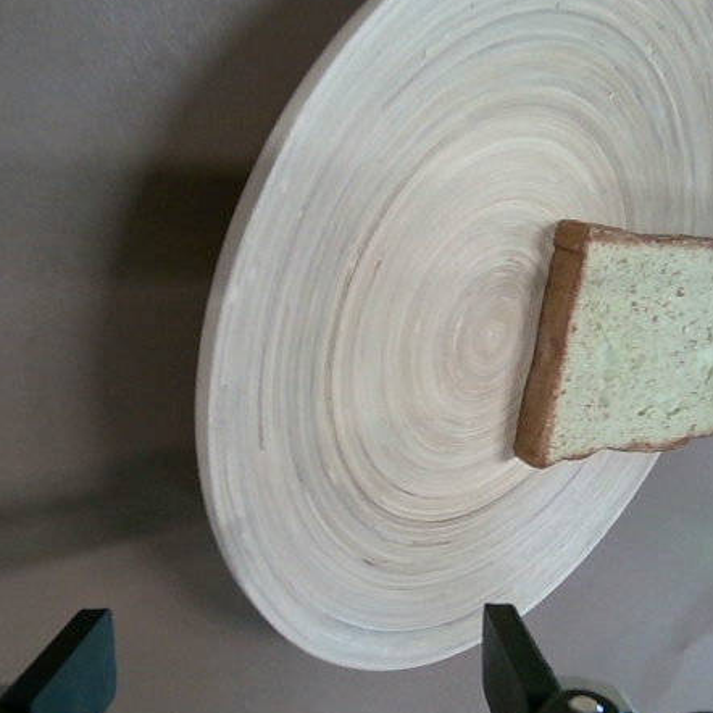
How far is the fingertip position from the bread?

23.1 centimetres

